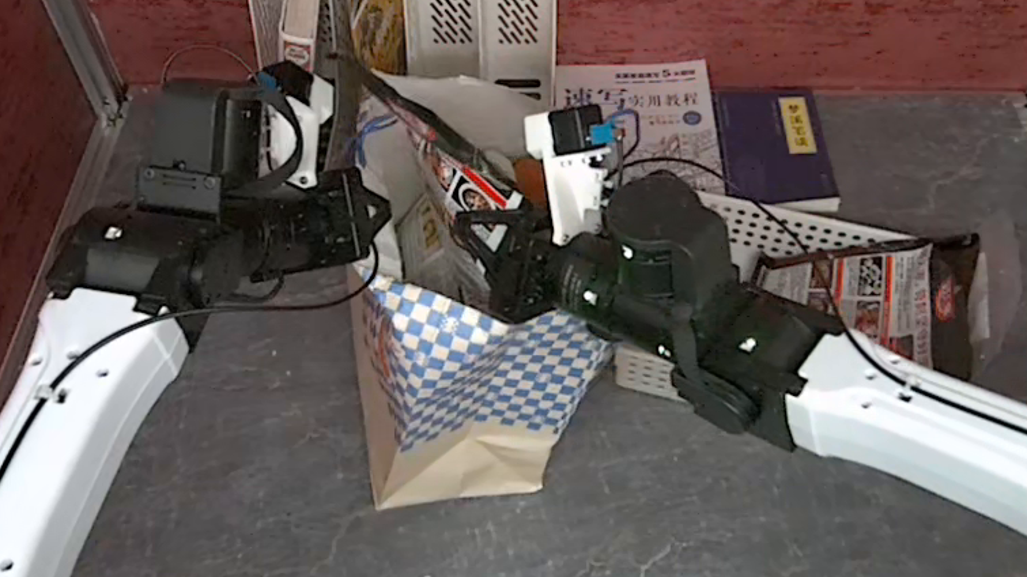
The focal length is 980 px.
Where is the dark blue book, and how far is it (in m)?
(773, 144), 1.206 m
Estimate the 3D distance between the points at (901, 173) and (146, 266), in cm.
91.1
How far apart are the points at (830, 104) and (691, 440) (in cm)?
49.3
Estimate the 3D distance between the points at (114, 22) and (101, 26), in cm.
2.2
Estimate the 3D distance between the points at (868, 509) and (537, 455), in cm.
31.2
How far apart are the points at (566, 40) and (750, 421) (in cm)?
70.7
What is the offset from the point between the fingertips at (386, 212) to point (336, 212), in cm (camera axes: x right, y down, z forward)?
-1.8, -0.3, -10.5
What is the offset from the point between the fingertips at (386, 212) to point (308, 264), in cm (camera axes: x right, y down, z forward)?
-4.0, 3.3, -9.5
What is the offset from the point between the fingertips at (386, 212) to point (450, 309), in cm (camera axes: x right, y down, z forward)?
5.6, 6.7, -7.1
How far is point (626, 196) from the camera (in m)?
0.595
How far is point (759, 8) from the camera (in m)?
1.173
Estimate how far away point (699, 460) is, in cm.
93.3
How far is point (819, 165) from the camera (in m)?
1.150
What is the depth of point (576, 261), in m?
0.662
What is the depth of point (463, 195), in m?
0.738
